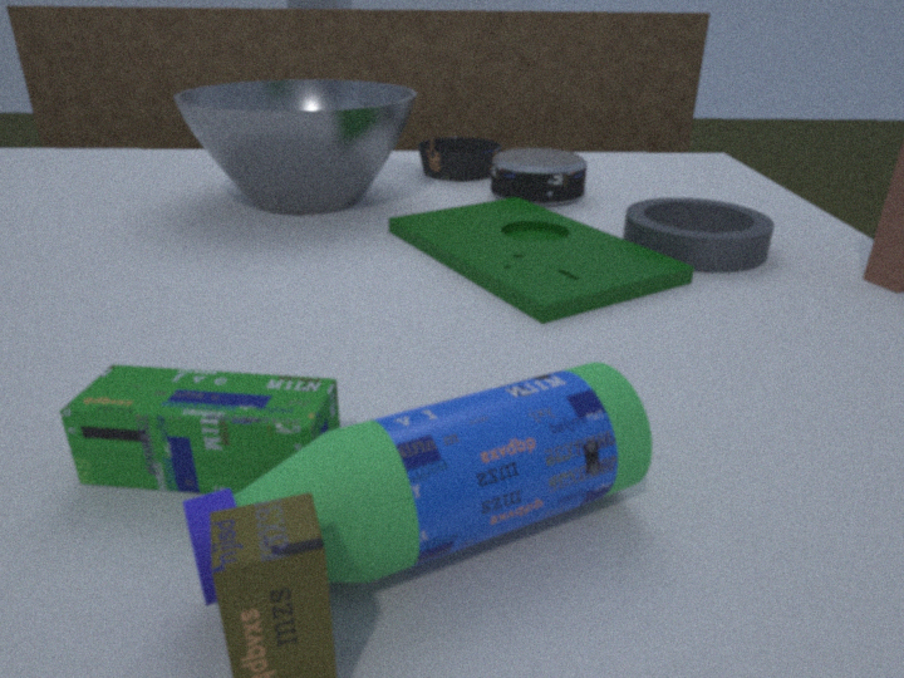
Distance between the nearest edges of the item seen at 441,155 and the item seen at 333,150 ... 5.5 centimeters
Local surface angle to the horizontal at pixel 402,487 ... 49°
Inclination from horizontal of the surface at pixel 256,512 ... 0°
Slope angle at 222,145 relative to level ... 62°
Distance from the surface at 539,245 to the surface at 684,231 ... 9.7 centimeters
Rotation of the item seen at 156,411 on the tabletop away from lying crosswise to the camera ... 6°
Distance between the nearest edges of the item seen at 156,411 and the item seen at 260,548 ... 6.0 centimeters
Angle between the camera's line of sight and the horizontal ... 27°
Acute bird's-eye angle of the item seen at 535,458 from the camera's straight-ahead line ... 63°
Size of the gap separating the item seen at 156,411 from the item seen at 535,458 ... 0.9 centimeters
